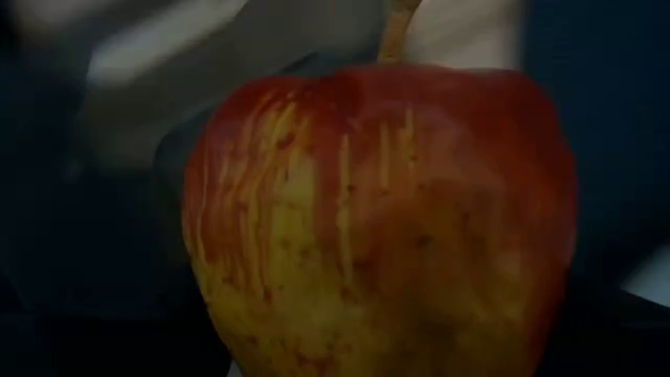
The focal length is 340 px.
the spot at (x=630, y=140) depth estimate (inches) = 6.2
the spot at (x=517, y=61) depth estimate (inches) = 6.2
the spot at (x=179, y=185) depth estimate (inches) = 6.8
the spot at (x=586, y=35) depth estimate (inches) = 6.1
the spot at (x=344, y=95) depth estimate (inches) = 2.4
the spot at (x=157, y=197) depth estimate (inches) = 6.8
